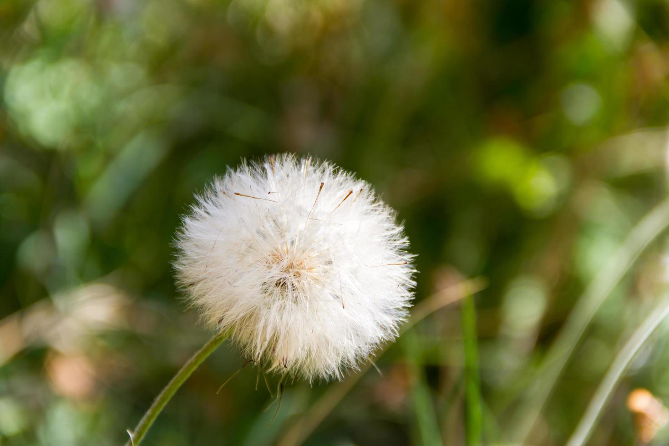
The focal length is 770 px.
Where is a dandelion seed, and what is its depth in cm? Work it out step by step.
Pixel: (297, 266)
Opposite edges: (195, 205), (398, 326)
Size in pixels = √((398 − 195)² + (326 − 205)²) = 236 px
Physical size ≈ 3.8 cm
Distance from the camera = focal length × physical size / size in pixels = 770 × 3.8 / 236 = 12.4 cm
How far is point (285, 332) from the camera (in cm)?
11.8
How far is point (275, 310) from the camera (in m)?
0.119
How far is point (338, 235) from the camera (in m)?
0.126
